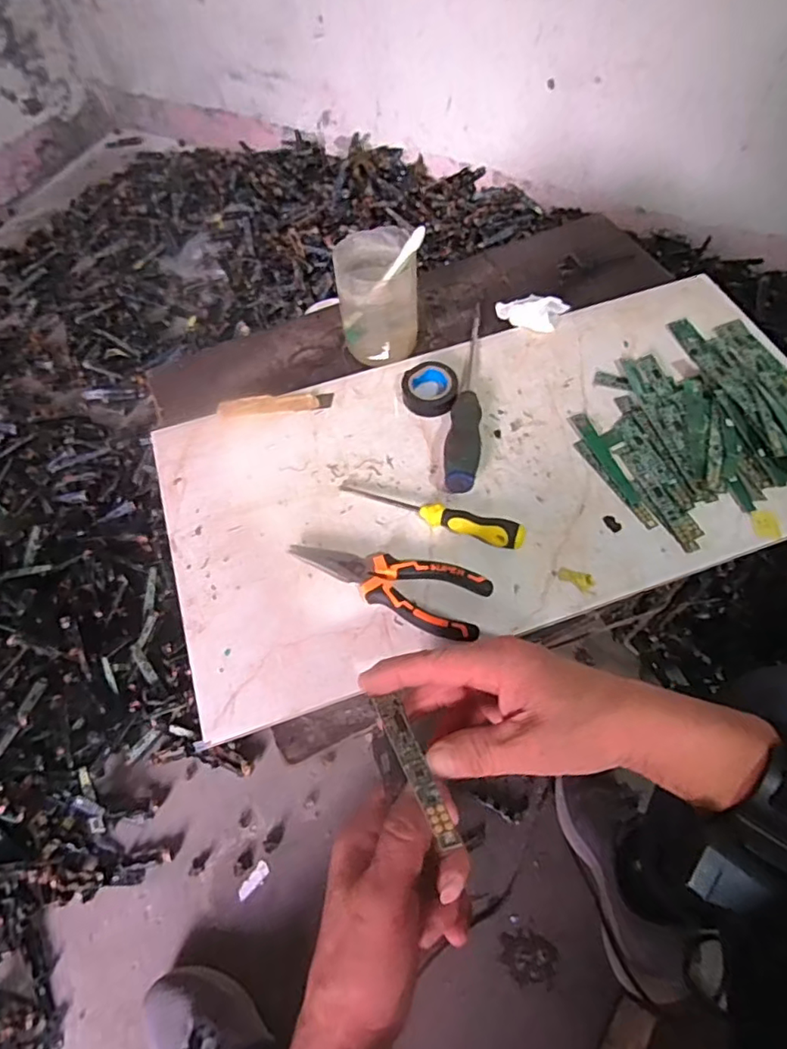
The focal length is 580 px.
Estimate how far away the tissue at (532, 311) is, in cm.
60.0
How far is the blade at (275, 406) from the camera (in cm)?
55.4
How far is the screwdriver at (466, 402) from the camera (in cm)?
54.5
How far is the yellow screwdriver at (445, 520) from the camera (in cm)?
48.2
